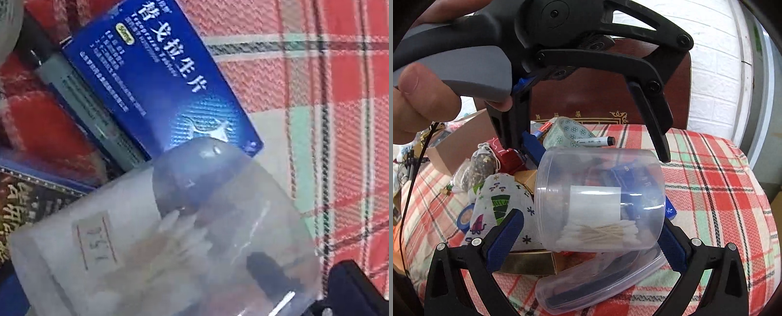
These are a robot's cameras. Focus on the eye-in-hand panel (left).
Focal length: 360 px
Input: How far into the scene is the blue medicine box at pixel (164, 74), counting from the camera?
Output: 15.9 centimetres
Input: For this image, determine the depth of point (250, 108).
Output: 20.6 centimetres
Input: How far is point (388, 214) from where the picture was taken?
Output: 29.3 centimetres
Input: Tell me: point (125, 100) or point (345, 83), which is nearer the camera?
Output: point (125, 100)
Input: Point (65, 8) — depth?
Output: 14.7 centimetres
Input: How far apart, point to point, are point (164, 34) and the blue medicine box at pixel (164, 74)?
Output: 1.9 centimetres
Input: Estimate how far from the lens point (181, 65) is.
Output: 16.2 centimetres
